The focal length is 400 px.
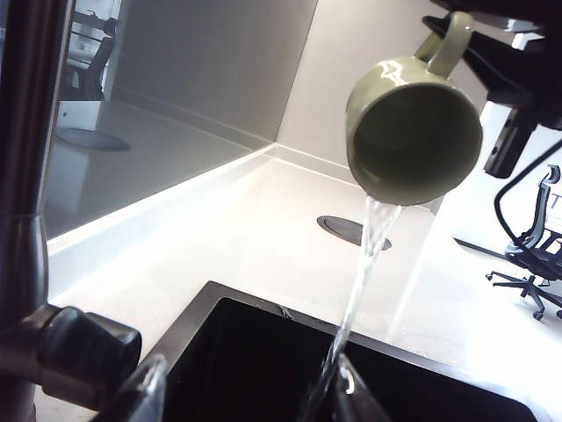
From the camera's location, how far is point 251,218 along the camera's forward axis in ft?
2.465

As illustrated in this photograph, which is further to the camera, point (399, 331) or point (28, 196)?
point (399, 331)

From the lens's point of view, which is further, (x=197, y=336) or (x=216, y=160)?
(x=216, y=160)

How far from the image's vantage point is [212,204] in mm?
767

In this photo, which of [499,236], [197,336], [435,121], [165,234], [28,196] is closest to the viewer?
[28,196]

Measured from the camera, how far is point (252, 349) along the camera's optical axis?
45.0cm

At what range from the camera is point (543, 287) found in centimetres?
329.1

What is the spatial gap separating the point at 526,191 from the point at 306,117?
9.892 feet

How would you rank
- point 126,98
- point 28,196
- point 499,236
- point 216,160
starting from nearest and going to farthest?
point 28,196, point 126,98, point 216,160, point 499,236

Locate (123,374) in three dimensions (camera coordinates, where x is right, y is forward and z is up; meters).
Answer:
(-0.084, 0.204, -0.083)

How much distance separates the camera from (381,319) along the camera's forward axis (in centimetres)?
52.5

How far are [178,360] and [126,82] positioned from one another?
28.2cm

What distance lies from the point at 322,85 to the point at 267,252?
0.820 m

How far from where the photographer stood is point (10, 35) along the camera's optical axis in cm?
17.1

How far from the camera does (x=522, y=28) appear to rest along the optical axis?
264mm

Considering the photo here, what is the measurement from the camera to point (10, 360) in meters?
0.204

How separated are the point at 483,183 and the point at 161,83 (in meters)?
3.763

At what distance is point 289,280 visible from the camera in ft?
1.821

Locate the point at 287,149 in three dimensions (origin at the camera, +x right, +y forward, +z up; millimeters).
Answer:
(-3, 1345, 213)

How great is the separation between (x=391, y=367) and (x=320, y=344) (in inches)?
3.15

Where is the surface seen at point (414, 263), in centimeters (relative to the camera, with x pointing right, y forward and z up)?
(24.8, 78.7, -10.1)

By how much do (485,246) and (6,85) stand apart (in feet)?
13.710

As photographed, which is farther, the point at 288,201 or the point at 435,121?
the point at 288,201
